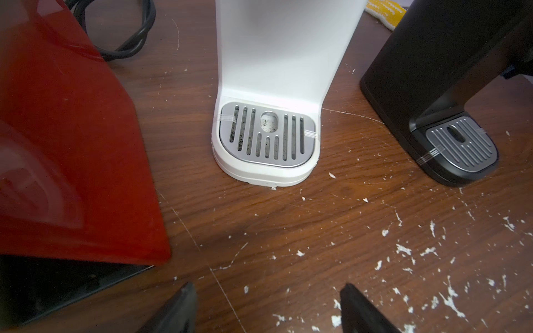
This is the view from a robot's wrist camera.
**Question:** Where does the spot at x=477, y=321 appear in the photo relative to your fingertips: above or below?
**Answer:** below

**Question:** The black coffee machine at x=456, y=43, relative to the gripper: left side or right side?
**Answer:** right

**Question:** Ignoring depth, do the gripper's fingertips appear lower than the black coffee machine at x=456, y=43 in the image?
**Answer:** yes

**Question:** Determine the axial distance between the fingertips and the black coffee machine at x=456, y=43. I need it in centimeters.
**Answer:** 16.7

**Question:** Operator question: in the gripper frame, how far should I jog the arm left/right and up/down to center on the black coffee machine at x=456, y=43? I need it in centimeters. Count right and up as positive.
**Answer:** (19.6, 11.4)

